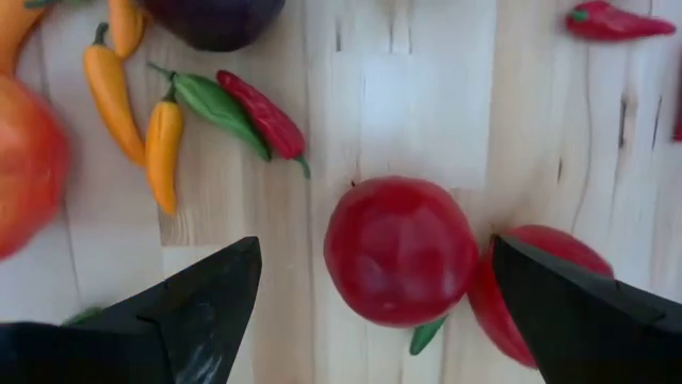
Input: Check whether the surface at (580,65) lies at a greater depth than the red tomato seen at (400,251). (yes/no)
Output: yes
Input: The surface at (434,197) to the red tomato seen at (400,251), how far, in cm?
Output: 2.9 cm
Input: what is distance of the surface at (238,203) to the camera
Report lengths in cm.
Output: 18.0 cm
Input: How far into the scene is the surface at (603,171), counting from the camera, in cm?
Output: 19.7 cm
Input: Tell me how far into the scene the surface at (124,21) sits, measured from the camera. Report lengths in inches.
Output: 6.1 in
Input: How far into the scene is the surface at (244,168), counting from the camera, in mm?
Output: 177 mm
